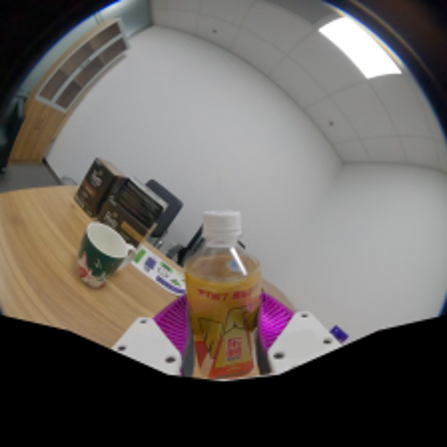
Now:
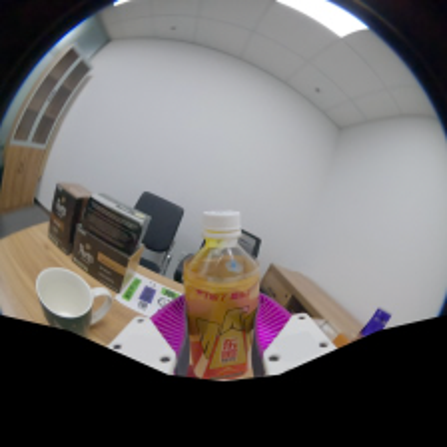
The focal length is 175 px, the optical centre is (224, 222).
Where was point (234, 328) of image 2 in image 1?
moved
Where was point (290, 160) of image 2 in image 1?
[288, 182]
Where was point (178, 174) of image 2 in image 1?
[185, 171]
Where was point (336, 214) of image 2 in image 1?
[319, 240]
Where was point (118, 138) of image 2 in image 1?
[138, 124]
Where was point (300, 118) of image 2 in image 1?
[307, 146]
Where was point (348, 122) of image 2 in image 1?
[352, 158]
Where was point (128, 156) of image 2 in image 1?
[144, 143]
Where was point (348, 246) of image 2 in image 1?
[323, 271]
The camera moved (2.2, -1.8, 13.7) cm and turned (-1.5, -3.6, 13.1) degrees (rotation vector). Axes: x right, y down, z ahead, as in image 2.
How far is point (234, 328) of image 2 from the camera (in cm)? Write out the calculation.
In image 1: it moved, so can't triangulate
Depth ≈ 9.6 cm
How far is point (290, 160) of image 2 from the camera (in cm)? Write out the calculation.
In image 1: (288, 182)
Lens distortion: too large to triangulate
Depth ≈ 162.4 cm
